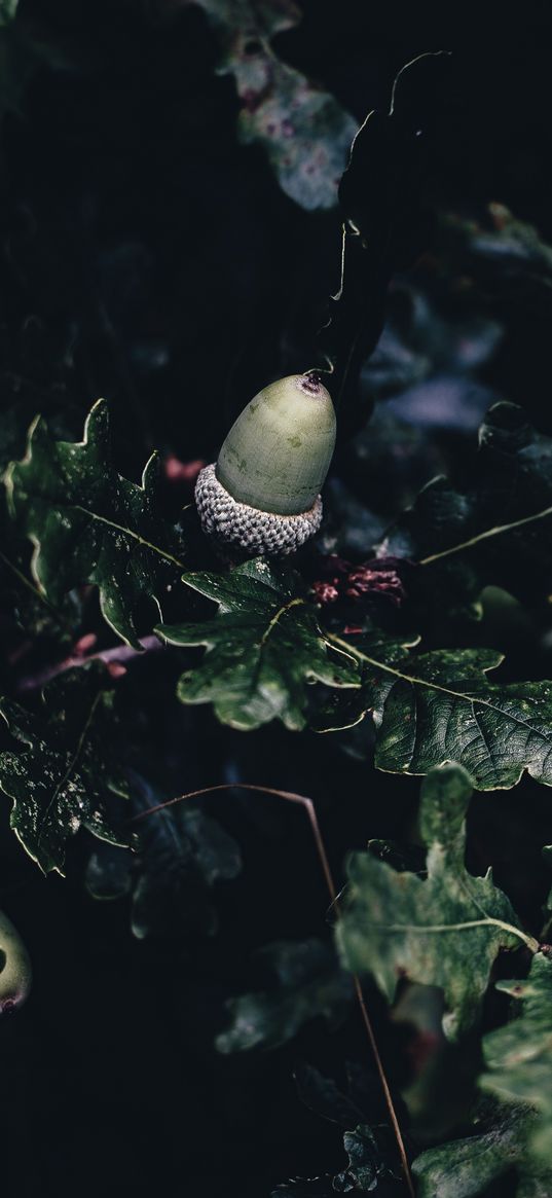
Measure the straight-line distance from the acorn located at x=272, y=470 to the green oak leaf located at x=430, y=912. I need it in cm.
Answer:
around 7.0cm
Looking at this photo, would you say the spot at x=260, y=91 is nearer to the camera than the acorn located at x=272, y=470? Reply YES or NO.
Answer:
NO
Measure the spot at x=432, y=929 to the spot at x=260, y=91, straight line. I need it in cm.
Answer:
around 16.4cm
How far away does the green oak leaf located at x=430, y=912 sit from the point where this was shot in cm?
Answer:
around 16.5cm
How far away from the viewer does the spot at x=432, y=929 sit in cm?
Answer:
around 16.5cm
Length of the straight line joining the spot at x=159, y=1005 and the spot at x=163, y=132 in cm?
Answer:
around 18.8cm
